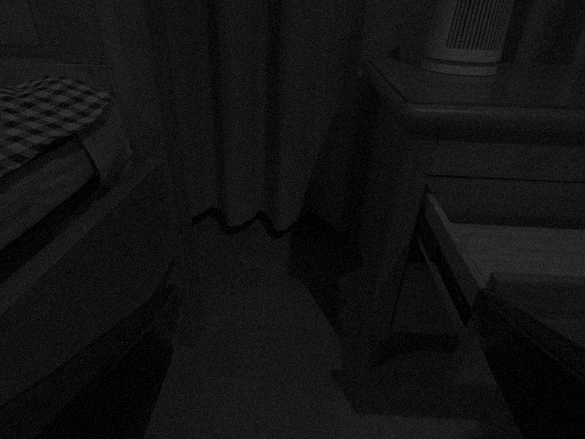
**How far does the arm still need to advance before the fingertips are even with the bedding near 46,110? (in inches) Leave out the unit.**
11.7

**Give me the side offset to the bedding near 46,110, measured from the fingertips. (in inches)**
left: 10.1

